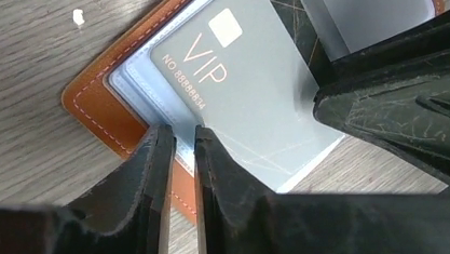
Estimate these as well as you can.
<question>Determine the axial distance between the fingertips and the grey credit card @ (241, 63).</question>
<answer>About 2.2 centimetres</answer>
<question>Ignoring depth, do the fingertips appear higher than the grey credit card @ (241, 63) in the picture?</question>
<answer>No</answer>
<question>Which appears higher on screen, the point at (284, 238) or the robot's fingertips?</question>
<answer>The robot's fingertips</answer>
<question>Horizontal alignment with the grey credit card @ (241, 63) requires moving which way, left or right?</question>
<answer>Right</answer>
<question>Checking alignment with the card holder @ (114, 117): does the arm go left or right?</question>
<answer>Left</answer>
